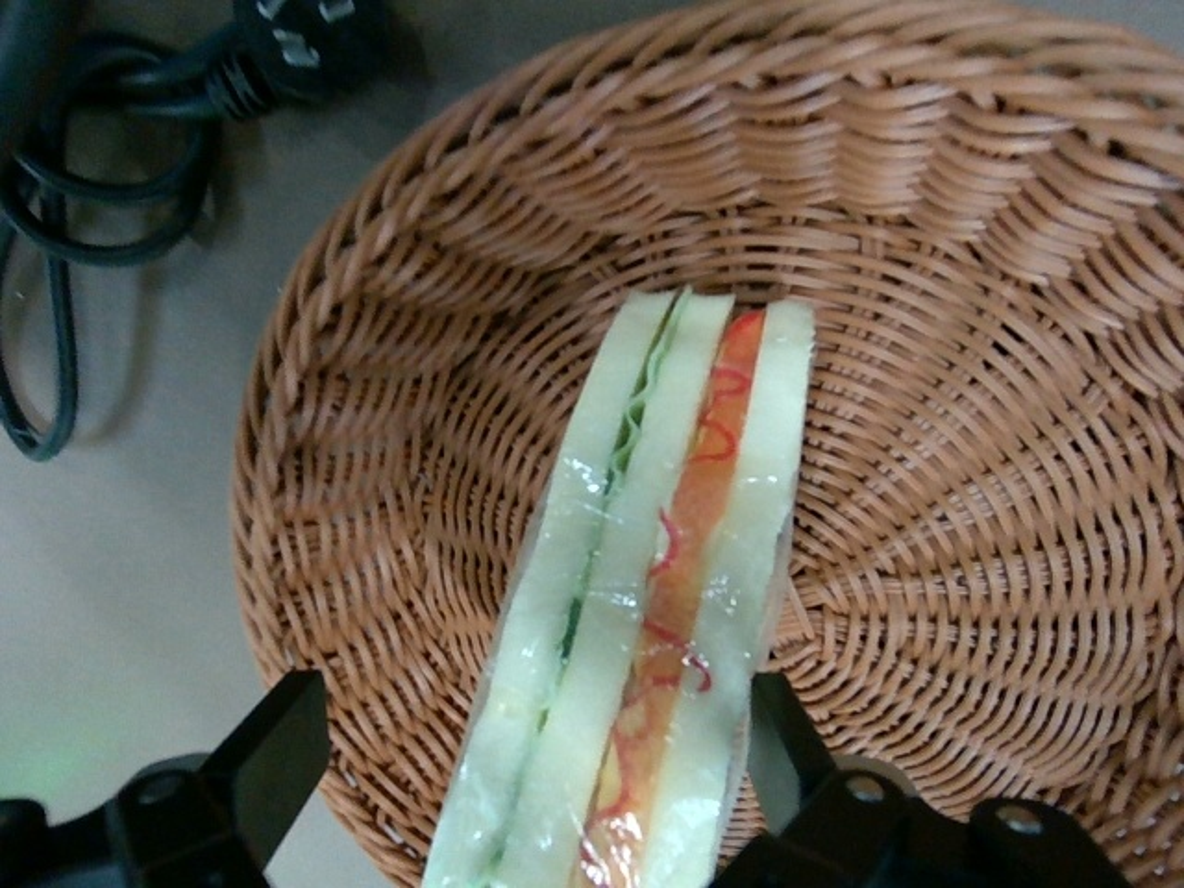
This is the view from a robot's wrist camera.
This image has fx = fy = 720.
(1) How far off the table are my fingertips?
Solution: Roughly 3.1 in
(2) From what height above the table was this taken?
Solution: Roughly 8.2 in
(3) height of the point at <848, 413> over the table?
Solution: Roughly 0.7 in
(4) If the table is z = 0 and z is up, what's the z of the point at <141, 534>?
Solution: Roughly 0.0 in
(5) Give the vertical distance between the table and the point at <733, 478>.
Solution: Roughly 2.5 in
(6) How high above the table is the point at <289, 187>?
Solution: Roughly 0.0 in
